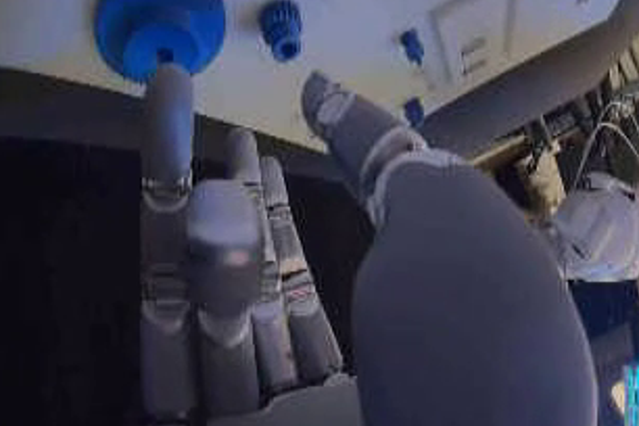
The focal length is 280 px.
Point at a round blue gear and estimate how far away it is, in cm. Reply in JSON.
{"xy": [163, 15], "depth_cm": 9.0}
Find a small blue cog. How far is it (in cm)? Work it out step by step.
Location: (282, 28)
Edges: (279, 1), (279, 59)
Apparent size = 59 − 1 = 58 px
Physical size ≈ 2.6 cm
Distance = focal length × physical size ÷ apparent size = 280 × 2.6 ÷ 58 = 12.6 cm
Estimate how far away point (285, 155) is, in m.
0.319
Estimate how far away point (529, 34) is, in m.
0.223
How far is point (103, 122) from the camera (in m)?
0.141
